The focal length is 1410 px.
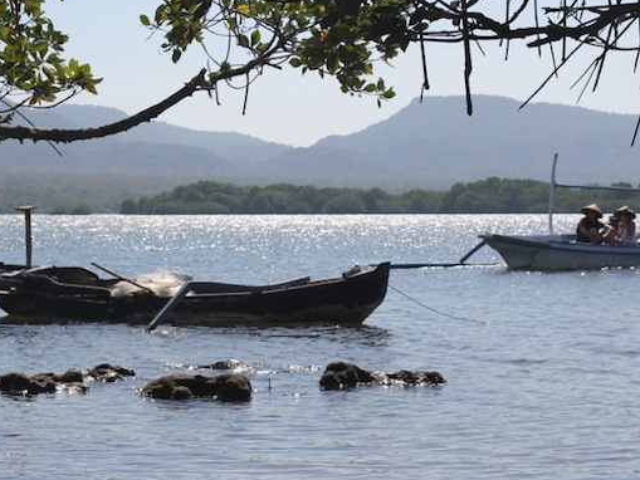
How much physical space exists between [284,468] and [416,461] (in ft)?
5.36

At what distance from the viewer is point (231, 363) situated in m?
27.5

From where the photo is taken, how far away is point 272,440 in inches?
716

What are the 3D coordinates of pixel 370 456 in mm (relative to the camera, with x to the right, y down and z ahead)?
(599, 2578, 16851)

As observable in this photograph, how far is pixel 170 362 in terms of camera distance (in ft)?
95.3

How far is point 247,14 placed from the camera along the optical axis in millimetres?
10270

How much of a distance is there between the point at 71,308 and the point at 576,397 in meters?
16.3

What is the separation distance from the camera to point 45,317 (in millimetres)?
37011

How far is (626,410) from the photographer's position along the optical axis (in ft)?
71.7

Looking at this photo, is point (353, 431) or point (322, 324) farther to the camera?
point (322, 324)

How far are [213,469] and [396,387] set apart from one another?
8.35 metres

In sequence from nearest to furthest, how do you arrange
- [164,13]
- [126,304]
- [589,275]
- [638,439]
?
[164,13], [638,439], [126,304], [589,275]

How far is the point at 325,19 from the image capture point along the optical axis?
7191 millimetres

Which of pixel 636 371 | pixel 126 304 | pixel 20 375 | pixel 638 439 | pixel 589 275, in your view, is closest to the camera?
pixel 638 439

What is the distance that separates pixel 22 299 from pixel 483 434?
2034 centimetres

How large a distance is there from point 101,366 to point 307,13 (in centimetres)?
1550

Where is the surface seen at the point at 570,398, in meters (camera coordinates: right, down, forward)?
(4.14, 2.63, 23.38)

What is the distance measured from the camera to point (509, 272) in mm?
65421

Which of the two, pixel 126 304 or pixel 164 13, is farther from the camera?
pixel 126 304

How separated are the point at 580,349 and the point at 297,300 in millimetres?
6998

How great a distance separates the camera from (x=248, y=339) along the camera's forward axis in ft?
110

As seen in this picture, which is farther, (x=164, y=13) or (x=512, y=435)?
(x=512, y=435)

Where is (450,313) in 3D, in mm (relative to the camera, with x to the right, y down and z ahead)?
(4157, 2336, 44885)
